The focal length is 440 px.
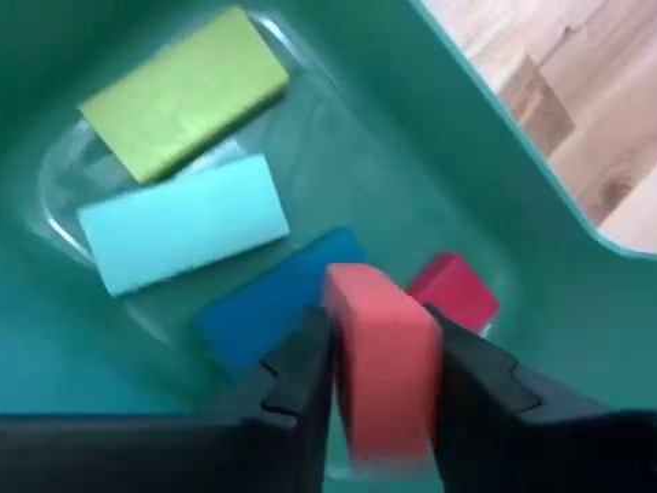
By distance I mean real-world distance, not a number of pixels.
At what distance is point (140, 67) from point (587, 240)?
0.154m

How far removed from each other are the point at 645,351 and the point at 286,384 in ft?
0.427

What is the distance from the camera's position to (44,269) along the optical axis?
0.461 ft

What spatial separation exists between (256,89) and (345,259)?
0.210 feet

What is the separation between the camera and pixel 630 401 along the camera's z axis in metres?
0.136

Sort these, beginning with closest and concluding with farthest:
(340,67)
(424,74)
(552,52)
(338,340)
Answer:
(338,340), (424,74), (340,67), (552,52)

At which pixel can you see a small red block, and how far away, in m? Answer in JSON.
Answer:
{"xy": [453, 291], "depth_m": 0.169}

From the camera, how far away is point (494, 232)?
0.587ft

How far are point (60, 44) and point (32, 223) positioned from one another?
5.7 cm

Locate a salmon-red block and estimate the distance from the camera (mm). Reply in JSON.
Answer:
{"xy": [381, 359], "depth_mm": 78}

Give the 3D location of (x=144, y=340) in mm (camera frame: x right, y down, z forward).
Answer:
(-64, 33, 153)

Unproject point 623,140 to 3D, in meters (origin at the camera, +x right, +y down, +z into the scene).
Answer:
(0.140, -0.050, 0.208)

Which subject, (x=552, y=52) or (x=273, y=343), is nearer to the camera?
(x=273, y=343)

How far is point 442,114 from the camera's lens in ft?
0.488

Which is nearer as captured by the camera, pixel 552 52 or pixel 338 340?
pixel 338 340

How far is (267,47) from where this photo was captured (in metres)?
0.146

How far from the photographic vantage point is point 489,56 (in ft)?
0.615

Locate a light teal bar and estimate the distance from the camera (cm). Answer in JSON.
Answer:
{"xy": [182, 238], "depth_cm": 14.4}

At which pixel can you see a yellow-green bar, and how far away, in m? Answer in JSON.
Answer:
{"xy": [184, 93], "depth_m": 0.140}

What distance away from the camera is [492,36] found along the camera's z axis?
18.7 centimetres

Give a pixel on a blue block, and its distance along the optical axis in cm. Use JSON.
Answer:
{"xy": [259, 308], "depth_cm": 14.9}

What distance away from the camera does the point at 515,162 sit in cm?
14.2
